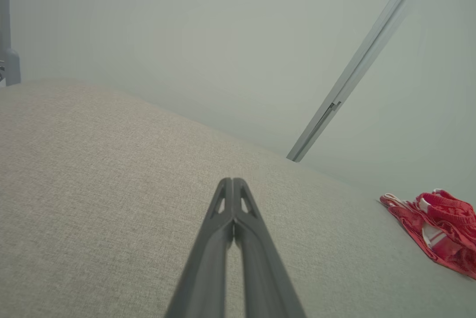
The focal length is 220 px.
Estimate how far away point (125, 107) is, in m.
0.38
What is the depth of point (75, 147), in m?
0.25
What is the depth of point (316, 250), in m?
0.27
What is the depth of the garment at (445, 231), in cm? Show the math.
Actual size ~ 12.7 cm
Endpoints: (423, 251), (472, 208)
Size in pixels = sqrt((472 - 423)**2 + (251 - 208)**2) = 65 px
Depth = focal length * actual size / size in pixels = 220 * 12.7 / 65 = 43.0 cm
